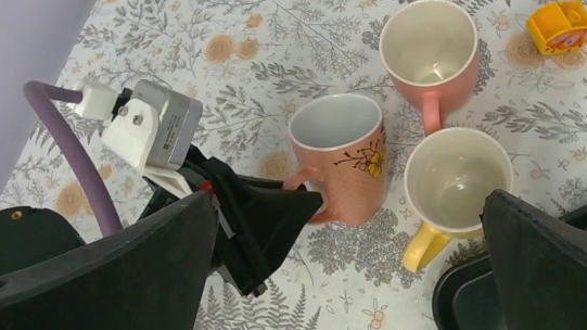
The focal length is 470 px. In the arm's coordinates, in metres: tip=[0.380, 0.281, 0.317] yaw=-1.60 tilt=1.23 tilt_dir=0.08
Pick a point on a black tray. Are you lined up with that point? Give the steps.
Black tray: pixel (466, 297)
Going straight down, the gripper lands at: (448, 270)
Error right in the image ≈ 0.011 m
Error up in the image ≈ -0.023 m
Image right, in the arm's axes = (cos(yaw), sin(yaw)) = (cos(-1.60), sin(-1.60)) = (-0.029, -1.000)
Image up, in the arm's axes = (-sin(yaw), cos(yaw)) = (1.000, -0.029)
Move = error right × image right + error up × image up = 0.011 × (-0.029, -1.000) + (-0.023) × (1.000, -0.029) = (-0.023, -0.010) m
Target = tip + move = (0.380, 0.281) + (-0.023, -0.010) = (0.357, 0.271) m
Length of the move = √((-0.023)² + (-0.010)²) = 0.025 m
Lined up (within 0.02 m)? 0.025 ≥ 0.02, so no
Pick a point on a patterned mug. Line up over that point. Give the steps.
Patterned mug: pixel (337, 124)
Going straight down, the gripper lands at: (448, 270)
Error right in the image ≈ -0.086 m
Error up in the image ≈ 0.127 m
Image right, in the arm's axes = (cos(yaw), sin(yaw)) = (cos(-1.60), sin(-1.60)) = (-0.029, -1.000)
Image up, in the arm's axes = (-sin(yaw), cos(yaw)) = (1.000, -0.029)
Move = error right × image right + error up × image up = -0.086 × (-0.029, -1.000) + 0.127 × (1.000, -0.029) = (0.129, 0.082) m
Target = tip + move = (0.380, 0.281) + (0.129, 0.082) = (0.509, 0.363) m
Length of the move = √(0.129² + 0.082²) = 0.153 m
Lined up before moving (within 0.02 m)? 0.153 ≥ 0.02, so no
